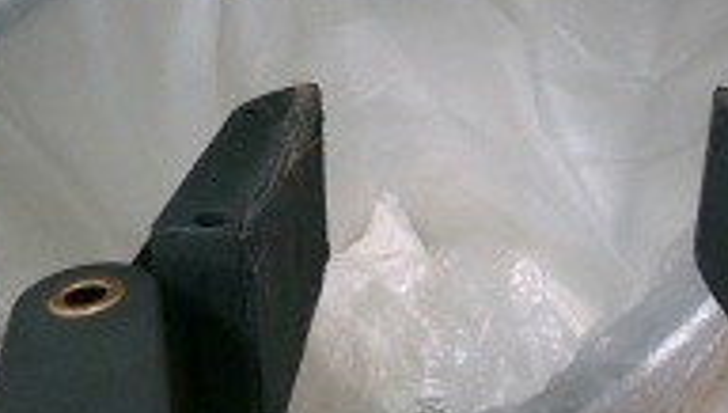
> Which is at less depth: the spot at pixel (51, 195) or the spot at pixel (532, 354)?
The spot at pixel (51, 195).
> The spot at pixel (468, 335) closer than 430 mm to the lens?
Yep.
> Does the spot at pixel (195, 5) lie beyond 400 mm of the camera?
Nope.
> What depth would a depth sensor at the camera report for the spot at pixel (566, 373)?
121 mm.
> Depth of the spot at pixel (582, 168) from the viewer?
295 mm.
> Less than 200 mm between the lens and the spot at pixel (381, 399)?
Nope.
